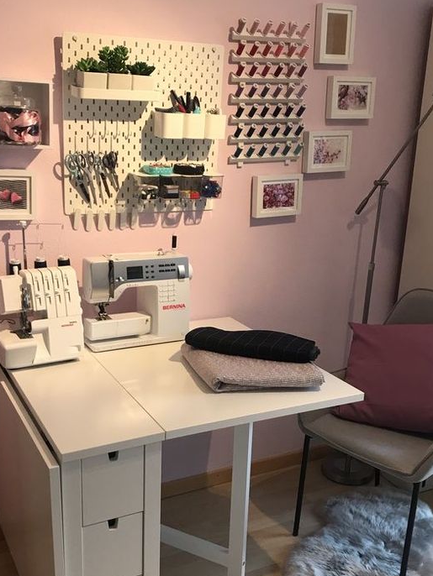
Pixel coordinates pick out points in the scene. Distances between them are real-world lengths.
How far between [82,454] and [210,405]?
16.4 inches

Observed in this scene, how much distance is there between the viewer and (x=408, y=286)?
3047mm

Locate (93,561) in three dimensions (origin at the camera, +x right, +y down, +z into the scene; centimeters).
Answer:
(-32, 71, 174)

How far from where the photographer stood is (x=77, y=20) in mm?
2185

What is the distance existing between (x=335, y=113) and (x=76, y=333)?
4.50 feet

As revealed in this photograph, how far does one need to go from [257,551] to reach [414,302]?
1.15 meters

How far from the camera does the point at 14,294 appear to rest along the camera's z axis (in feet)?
6.72

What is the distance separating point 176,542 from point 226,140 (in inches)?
56.9

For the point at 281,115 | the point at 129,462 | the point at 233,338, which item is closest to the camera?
the point at 129,462

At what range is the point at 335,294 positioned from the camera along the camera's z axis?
2.98 m

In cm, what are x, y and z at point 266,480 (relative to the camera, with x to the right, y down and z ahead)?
(22, 84, 296)

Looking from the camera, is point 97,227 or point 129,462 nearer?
point 129,462

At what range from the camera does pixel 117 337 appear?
229 cm

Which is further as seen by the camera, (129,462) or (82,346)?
(82,346)

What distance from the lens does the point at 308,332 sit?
2960 millimetres

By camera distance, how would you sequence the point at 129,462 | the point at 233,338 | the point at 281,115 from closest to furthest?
the point at 129,462, the point at 233,338, the point at 281,115

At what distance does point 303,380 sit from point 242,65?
1209 millimetres

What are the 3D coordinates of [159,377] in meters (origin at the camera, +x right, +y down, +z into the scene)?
(-0.17, 0.27, 2.06)

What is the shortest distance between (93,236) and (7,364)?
1.87ft

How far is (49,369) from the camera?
209 centimetres

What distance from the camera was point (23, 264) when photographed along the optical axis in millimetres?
2232

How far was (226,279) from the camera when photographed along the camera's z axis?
2690 millimetres

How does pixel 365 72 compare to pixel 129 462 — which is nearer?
pixel 129 462
